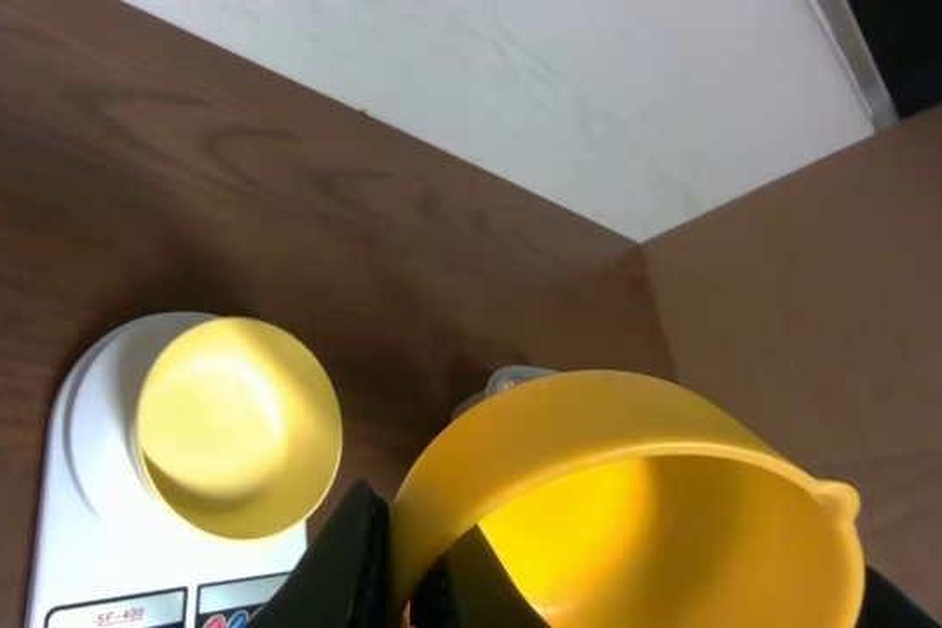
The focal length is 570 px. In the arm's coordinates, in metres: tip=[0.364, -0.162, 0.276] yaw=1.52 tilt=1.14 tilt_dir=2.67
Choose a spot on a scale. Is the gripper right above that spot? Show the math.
Scale: at (129, 569)
Where the gripper would land: (398, 515)
Gap right in the image ≈ 0.044 m, ignoring height (the point only appears left of the landing spot because of the viewpoint)
Gap up in the image ≈ 0.010 m, ignoring height (the point only appears below the landing spot because of the viewpoint)
Image right, in the arm's axes = (cos(yaw), sin(yaw)) = (cos(1.52), sin(1.52)) = (0.051, 0.999)
Image up, in the arm's axes = (-sin(yaw), cos(yaw)) = (-0.999, 0.051)
Move = gap right × image right + gap up × image up = 0.044 × (0.051, 0.999) + 0.010 × (-0.999, 0.051) = (-0.008, 0.044) m
Goal = tip + move = (0.364, -0.162) + (-0.008, 0.044) = (0.356, -0.118) m
Length of the move = √((-0.008)² + 0.044²) = 0.045 m
Lined up (within 0.02 m)? 0.045 ≥ 0.02, so no
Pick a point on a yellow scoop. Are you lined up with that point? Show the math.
Yellow scoop: at (238, 417)
Where the gripper would land: (398, 515)
Gap right in the image ≈ 0.081 m, ignoring height (the point only appears left of the landing spot because of the viewpoint)
Gap up in the image ≈ 0.098 m
Image right, in the arm's axes = (cos(yaw), sin(yaw)) = (cos(1.52), sin(1.52)) = (0.051, 0.999)
Image up, in the arm's axes = (-sin(yaw), cos(yaw)) = (-0.999, 0.051)
Move = gap right × image right + gap up × image up = 0.081 × (0.051, 0.999) + 0.098 × (-0.999, 0.051) = (-0.094, 0.086) m
Goal = tip + move = (0.364, -0.162) + (-0.094, 0.086) = (0.270, -0.076) m
Length of the move = √((-0.094)² + 0.086²) = 0.127 m
Lined up (within 0.02 m)? 0.127 ≥ 0.02, so no
